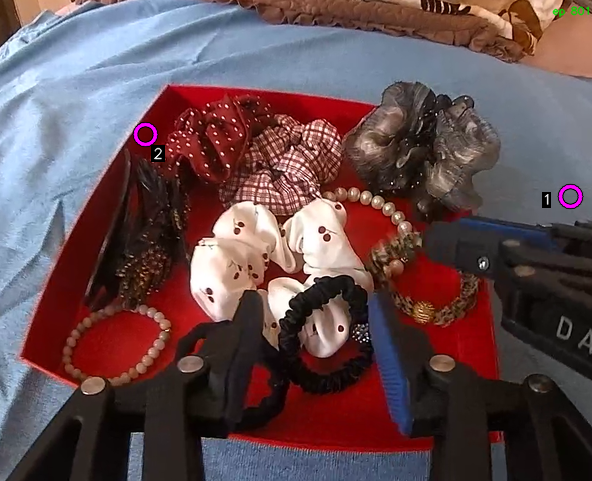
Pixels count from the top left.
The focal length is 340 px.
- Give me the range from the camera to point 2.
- 22.4 cm
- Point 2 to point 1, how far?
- 38.7 cm
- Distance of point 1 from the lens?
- 25.0 cm
